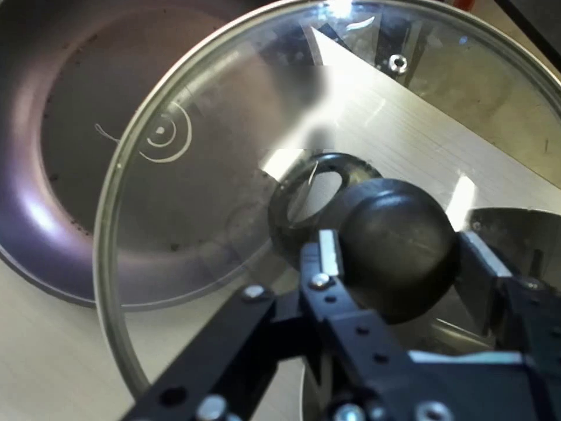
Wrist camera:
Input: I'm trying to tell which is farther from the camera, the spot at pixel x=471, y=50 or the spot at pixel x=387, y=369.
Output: The spot at pixel x=471, y=50
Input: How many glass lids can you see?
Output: Just one
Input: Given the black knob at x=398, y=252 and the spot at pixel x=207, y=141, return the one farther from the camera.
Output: The spot at pixel x=207, y=141
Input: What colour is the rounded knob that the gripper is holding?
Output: The knob is black.
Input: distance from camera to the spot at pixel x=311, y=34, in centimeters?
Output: 21.3 cm
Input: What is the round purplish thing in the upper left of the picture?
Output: A frying pan
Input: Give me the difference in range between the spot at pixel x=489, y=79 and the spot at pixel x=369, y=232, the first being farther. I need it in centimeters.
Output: 6.1 cm
